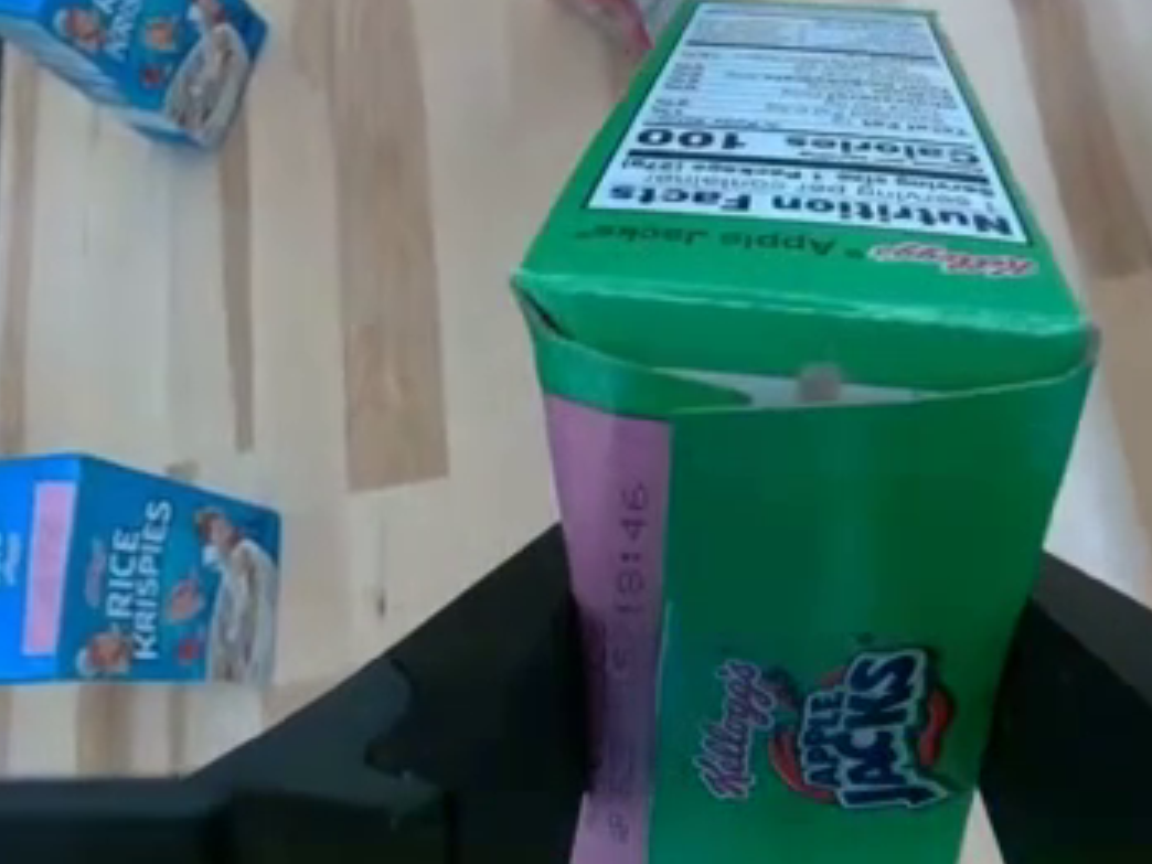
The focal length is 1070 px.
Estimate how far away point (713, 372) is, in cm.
7.6
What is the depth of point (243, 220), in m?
0.509
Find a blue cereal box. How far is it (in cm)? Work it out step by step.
Position in the image: (114, 564)
Opposite edges: (112, 465), (112, 680)
Span in pixels = 680 − 465 = 215 px
True span ≈ 7.2 cm
Depth = focal length × true span / span in pixels = 1070 × 7.2 / 215 = 35.8 cm
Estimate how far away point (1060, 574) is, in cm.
9.1
